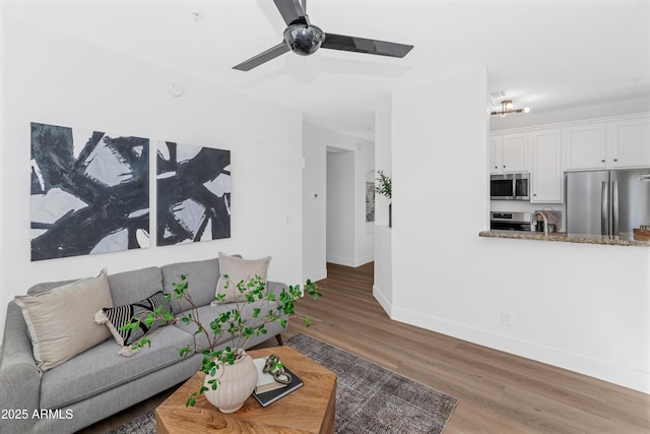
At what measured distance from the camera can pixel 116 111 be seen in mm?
2471

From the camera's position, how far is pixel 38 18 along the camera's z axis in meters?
2.05

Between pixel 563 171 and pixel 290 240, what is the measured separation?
13.2 ft

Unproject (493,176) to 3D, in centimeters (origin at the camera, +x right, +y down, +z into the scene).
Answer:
(276, -67, 478)

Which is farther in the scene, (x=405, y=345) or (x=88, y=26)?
(x=405, y=345)

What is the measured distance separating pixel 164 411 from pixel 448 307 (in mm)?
2661

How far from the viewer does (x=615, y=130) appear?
381cm

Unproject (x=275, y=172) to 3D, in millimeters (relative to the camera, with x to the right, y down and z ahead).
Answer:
(-649, -588, 3830)

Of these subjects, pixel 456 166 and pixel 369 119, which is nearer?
pixel 456 166

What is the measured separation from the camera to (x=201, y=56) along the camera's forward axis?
2.59 metres

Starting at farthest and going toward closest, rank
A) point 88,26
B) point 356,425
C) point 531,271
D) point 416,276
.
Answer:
point 416,276 > point 531,271 > point 88,26 > point 356,425

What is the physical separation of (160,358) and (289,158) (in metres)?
2.80

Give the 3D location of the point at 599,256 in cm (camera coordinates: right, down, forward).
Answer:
(216, 31, 228)

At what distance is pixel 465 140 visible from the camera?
2.86 meters

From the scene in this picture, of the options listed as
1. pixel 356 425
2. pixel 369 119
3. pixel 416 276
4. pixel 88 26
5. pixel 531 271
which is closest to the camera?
pixel 356 425

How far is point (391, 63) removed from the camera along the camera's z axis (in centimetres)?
272

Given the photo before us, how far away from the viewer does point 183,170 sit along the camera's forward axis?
9.50 ft

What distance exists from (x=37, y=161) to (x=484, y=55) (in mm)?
3616

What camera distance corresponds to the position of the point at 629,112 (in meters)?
3.73

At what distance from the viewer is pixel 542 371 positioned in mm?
2371

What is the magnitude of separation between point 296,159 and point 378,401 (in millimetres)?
3060

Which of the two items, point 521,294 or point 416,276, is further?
point 416,276

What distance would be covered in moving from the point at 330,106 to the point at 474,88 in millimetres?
1777
